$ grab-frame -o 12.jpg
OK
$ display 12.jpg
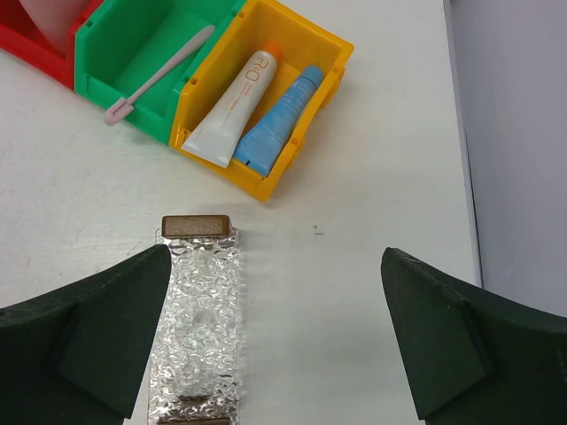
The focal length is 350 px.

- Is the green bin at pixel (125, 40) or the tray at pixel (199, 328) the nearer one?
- The tray is nearer.
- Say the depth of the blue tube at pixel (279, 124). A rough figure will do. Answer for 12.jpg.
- About 37 centimetres.
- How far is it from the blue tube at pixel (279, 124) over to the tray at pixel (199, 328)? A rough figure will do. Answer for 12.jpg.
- approx 22 centimetres
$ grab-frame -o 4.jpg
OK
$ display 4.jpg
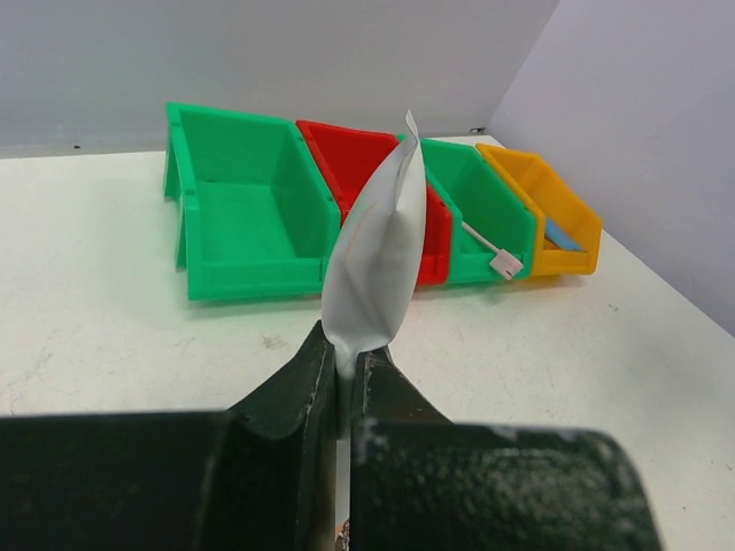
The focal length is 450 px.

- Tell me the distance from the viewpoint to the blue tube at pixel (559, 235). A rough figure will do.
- Approximately 56 centimetres.
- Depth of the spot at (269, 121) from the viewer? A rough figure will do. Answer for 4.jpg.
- Roughly 43 centimetres.
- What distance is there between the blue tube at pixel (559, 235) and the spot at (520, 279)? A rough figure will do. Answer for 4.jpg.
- approx 8 centimetres
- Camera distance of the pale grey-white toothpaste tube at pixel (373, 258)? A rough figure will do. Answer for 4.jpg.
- 10 centimetres, roughly.
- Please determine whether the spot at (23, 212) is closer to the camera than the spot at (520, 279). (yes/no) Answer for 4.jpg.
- yes
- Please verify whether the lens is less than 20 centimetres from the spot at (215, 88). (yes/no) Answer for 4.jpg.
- no
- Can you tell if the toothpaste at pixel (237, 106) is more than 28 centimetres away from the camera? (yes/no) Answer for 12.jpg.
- yes
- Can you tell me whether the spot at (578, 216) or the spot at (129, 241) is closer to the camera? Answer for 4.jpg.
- The spot at (129, 241) is in front.
